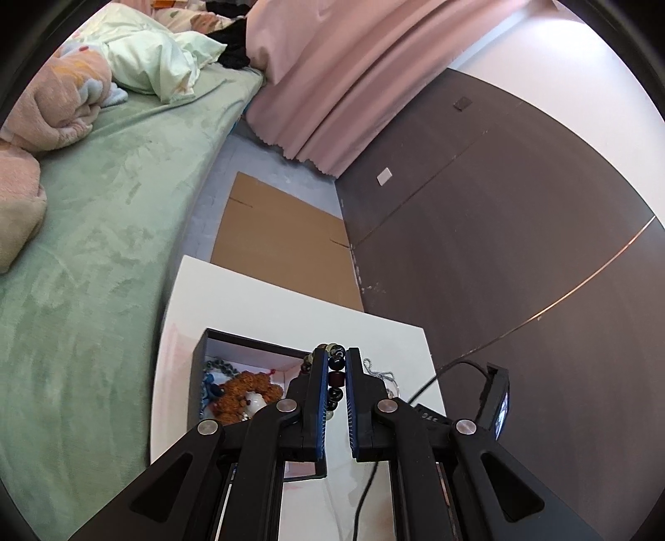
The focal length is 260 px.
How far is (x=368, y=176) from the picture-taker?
139.5 centimetres

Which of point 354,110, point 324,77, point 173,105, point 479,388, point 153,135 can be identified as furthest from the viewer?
point 354,110

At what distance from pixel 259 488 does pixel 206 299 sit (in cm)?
23.7

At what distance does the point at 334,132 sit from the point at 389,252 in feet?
2.741

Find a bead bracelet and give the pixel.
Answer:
(336, 377)

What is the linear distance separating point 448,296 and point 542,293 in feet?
1.109

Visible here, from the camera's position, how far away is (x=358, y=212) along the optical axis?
1.381 meters

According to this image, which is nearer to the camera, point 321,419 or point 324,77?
point 321,419

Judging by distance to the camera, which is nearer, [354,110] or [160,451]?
[160,451]

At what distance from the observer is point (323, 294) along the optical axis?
1034 millimetres

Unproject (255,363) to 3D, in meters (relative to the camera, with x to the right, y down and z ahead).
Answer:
(-0.076, 0.071, 0.231)

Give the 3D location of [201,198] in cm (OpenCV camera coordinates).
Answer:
(-53.6, -36.6, 88.6)

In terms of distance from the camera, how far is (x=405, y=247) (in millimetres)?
1042

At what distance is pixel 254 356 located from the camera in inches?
8.46

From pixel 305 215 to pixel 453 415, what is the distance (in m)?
1.105

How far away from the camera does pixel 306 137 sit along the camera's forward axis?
1.295 m

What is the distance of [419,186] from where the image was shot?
1053 millimetres

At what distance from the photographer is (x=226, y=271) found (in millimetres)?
281
